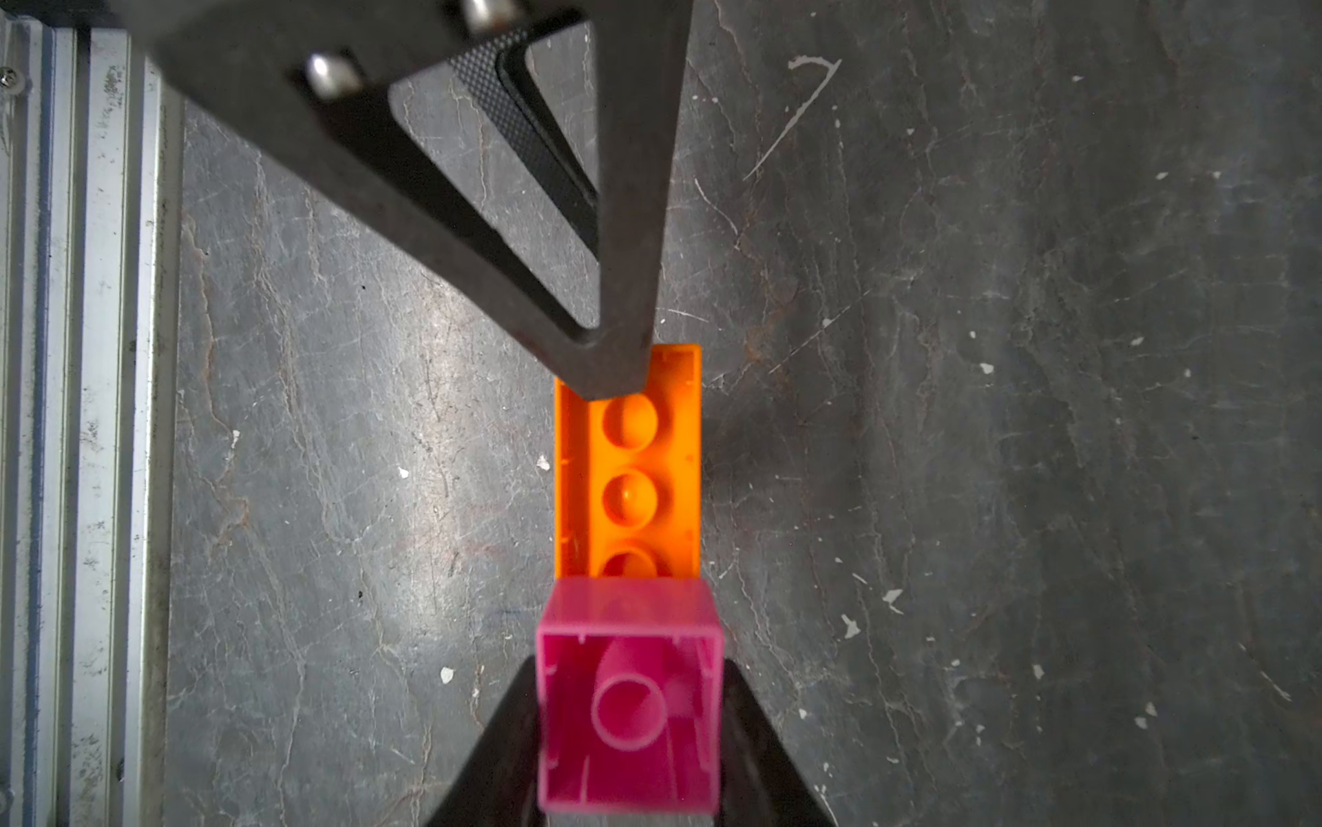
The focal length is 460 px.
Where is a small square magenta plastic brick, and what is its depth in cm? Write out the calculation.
Position in the image: (631, 641)
Endpoints: (537, 694), (720, 695)
Apparent size = √((720 − 537)² + (695 − 694)²) = 183 px
Real size ≈ 3.1 cm
Depth = focal length × real size ÷ apparent size = 460 × 3.1 ÷ 183 = 7.8 cm
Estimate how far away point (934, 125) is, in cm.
22.1
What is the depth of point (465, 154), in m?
0.231
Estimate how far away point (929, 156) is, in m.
0.221
